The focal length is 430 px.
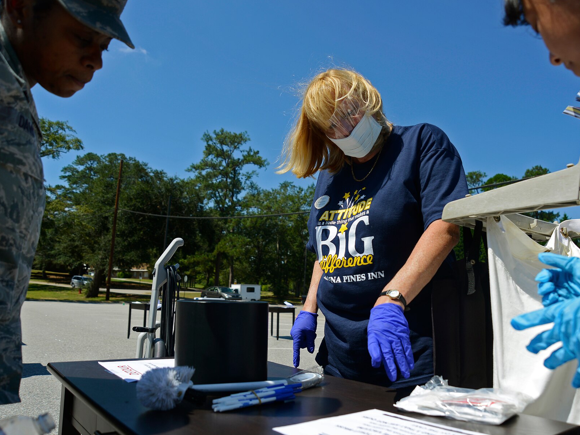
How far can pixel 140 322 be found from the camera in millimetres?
11685

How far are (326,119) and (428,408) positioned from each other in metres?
1.26

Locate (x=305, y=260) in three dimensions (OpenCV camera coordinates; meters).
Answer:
(1.16, 3.17, 31.33)

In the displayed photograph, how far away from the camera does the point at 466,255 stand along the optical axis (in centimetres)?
161

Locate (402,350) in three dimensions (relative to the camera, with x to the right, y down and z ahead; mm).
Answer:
(363, 426, 1345)

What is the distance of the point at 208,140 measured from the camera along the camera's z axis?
37.7m

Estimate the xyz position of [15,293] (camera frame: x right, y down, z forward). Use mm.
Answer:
(-572, 160, 925)

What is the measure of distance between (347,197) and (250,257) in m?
33.2

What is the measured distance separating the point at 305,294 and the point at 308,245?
37.1 meters

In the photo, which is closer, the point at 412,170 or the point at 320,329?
the point at 412,170

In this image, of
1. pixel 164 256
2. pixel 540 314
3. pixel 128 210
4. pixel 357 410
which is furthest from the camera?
pixel 128 210

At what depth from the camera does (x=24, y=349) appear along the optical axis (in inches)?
269

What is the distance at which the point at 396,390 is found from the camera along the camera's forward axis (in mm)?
1229

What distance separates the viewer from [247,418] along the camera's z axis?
3.02 feet

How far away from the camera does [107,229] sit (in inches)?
1132

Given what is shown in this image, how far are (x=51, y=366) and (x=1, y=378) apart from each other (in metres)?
0.68

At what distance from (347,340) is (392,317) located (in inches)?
12.5

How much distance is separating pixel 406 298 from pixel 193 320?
2.39 ft

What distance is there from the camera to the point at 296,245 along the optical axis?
118 ft

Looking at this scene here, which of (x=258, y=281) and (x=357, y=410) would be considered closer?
(x=357, y=410)

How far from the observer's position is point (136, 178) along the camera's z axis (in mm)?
31075

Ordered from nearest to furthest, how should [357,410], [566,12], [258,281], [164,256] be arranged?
[566,12]
[357,410]
[164,256]
[258,281]

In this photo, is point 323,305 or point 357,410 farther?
point 323,305
